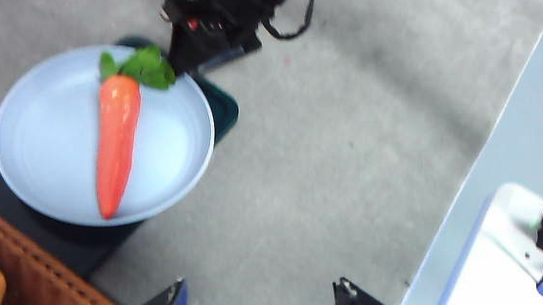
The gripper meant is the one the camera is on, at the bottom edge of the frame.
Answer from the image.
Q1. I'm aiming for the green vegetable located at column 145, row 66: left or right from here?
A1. left

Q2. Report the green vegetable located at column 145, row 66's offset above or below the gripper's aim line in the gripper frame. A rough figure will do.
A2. 5 cm up

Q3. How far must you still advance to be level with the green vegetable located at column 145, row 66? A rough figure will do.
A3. about 35 cm

